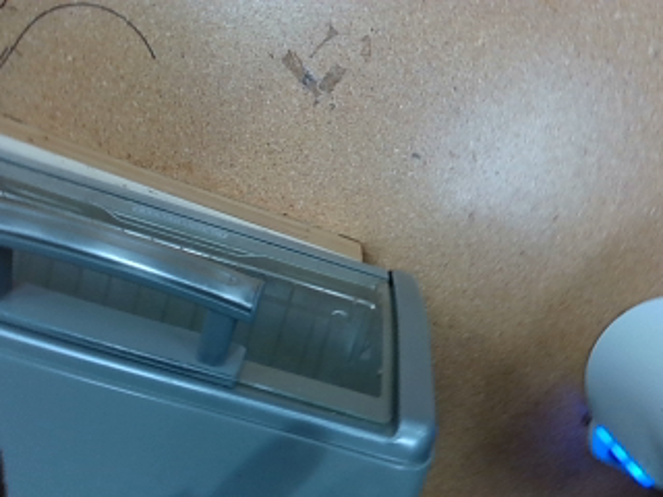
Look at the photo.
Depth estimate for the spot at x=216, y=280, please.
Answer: 0.266 m
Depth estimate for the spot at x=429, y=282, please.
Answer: 0.525 m
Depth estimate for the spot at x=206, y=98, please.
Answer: 0.495 m
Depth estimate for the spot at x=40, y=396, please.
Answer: 0.282 m
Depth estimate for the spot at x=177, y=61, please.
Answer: 0.489 m
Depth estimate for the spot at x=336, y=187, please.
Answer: 0.508 m
